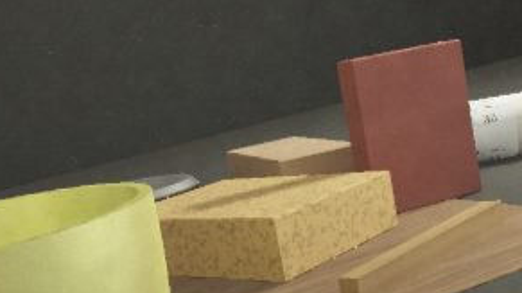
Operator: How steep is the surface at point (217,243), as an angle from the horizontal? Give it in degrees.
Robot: around 90 deg
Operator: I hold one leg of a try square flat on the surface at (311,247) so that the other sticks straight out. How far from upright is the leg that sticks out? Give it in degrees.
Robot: around 90 deg
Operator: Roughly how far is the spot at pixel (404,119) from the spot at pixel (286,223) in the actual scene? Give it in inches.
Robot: around 5.0 in
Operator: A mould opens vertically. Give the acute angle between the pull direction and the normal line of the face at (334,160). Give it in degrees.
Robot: around 89 deg
